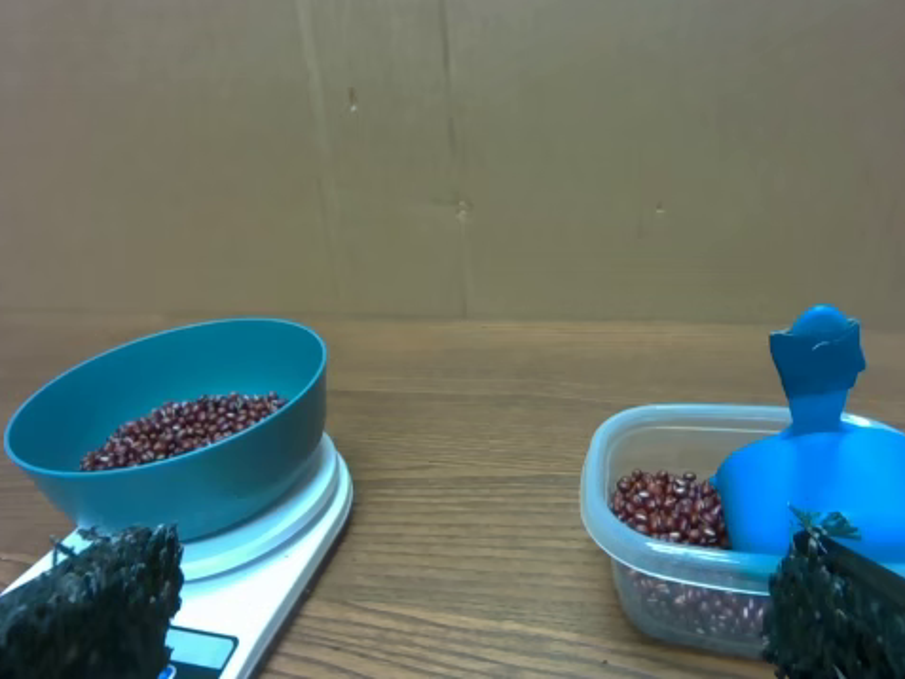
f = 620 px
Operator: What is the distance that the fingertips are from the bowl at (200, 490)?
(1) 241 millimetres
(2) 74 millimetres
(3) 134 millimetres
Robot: 1
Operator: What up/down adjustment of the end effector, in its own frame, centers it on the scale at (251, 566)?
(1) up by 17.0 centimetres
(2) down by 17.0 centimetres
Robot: 2
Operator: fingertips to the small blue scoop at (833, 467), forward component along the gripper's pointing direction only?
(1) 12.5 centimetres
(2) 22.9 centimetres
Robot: 1
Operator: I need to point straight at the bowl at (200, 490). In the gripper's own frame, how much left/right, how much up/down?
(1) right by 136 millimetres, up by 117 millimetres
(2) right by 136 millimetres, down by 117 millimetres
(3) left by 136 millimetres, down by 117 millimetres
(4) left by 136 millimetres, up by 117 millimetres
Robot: 3
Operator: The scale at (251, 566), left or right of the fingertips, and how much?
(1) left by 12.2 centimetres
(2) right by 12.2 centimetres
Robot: 1
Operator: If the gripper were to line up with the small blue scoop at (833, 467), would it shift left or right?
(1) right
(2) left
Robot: 1
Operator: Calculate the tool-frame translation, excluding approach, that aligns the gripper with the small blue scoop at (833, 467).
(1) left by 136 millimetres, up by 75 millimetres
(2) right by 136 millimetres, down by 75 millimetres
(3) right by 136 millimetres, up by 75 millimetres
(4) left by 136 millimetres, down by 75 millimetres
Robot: 2
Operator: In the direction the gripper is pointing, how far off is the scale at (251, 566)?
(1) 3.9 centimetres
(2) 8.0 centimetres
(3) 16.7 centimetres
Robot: 3
